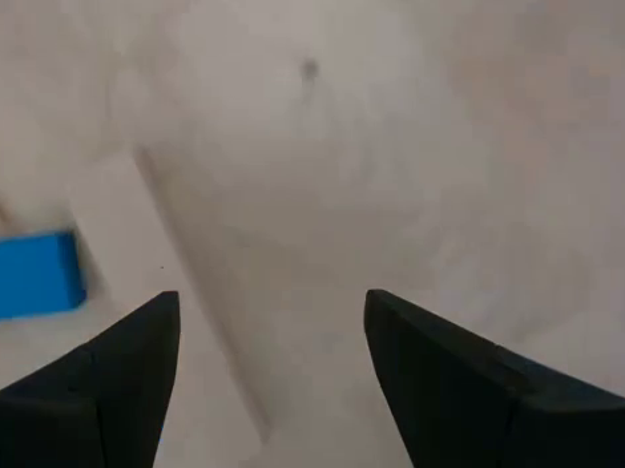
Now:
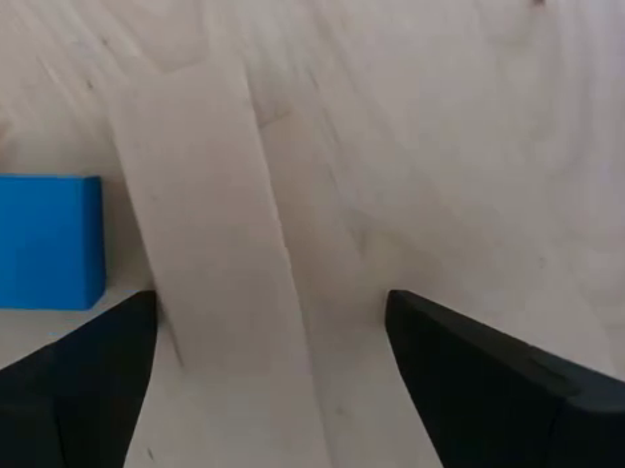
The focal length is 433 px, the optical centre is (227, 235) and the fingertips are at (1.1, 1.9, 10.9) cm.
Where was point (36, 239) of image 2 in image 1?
[36, 269]
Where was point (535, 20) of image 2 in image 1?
[314, 87]
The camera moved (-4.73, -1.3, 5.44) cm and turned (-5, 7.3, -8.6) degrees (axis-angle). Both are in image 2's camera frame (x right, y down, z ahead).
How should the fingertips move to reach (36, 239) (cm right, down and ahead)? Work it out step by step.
In image 1: (36, 269)
Lens distortion: small
With the camera's turn undone = (36, 269) rotated by (5, -7.3, 8.6) degrees = (-34, 197)
Shift in x = -34 - 36 = -70 px
Pixels from centre = -34 - 227 = -261 px
Depth = (focal length * move right - pixels from centre * move ahead) / shift = (433 * (-4.73) - (-261) * 5.44) / (-70) = (-2048.09 - (-1419.84)) / (-70) = -628.25 / (-70) = 9.0 cm
Right of the camera = (x - centre x) * depth / focal length = (36 - 227) * 9.0 / 433 = -4.0 cm
Down from the camera = (y - centre y) * depth / focal length = (239 - 235) * 9.0 / 433 = 0.1 cm
From the fingertips = (right, down, depth) - fingertips = (-4.0, 0.1, 9.0) - (1.1, 1.9, 10.9) = (-5.1, -1.8, -1.9) cm
Would closing now pinch that exact spot? no
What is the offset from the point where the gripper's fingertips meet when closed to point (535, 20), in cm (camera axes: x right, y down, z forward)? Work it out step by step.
In image 1: (314, 87)
Lens distortion: small
With the camera's turn undone = (314, 87) rotated by (5, -7.3, 8.6) degrees = (284, 58)
Shift in x = 284 - 535 = -251 px
Pixels from centre = 284 - 227 = 57 px
Depth = (focal length * move right - pixels from centre * move ahead) / shift = (433 * (-4.73) - 57 * 5.44) / (-251) = (-2048.09 - 310.08) / (-251) = -2358.17 / (-251) = 9.4 cm
Right of the camera = (x - centre x) * depth / focal length = (535 - 227) * 9.4 / 433 = 6.7 cm
Down from the camera = (y - centre y) * depth / focal length = (20 - 235) * 9.4 / 433 = -4.7 cm
From the fingertips = (right, down, depth) - fingertips = (6.7, -4.7, 9.4) - (1.1, 1.9, 10.9) = (5.6, -6.6, -1.5) cm
Would closing now pinch that exact spot? no
